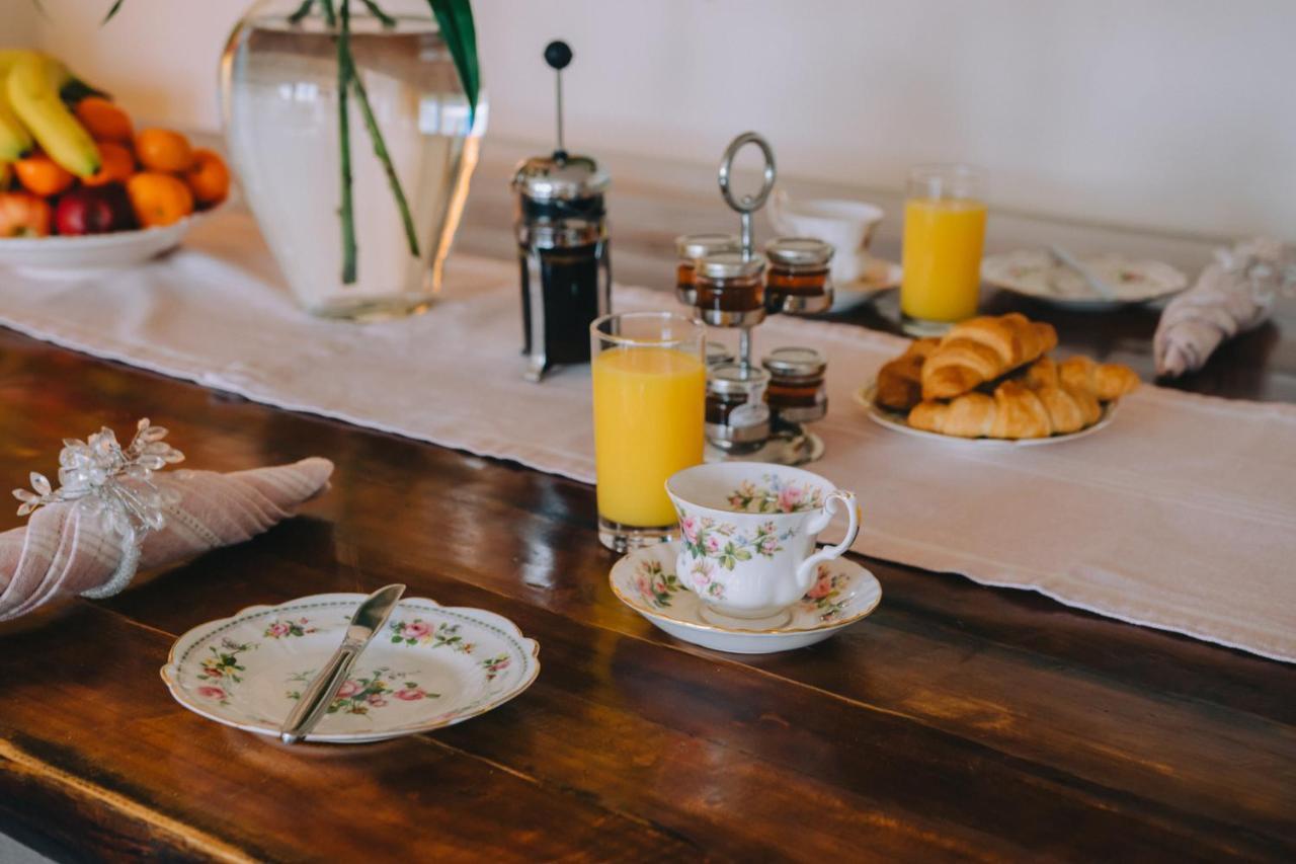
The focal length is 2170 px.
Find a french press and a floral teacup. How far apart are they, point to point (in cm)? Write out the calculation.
French press: at (561, 246), depth ≈ 141.2 cm
Floral teacup: at (754, 535), depth ≈ 102.8 cm
Offset in the image plane ≈ 20.0 cm
Depth offset = 141.2 − 102.8 = 38.4 cm
Total distance = √(offset in the image plane² + depth offset²) = √(20.0² + 38.4²) = 43.3 cm
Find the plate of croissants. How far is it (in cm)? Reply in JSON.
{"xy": [995, 386], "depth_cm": 130.4}
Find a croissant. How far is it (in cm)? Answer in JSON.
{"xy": [1008, 412], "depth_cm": 127.9}
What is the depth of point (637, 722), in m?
0.979
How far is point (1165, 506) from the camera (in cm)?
120.7
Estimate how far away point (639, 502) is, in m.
1.150
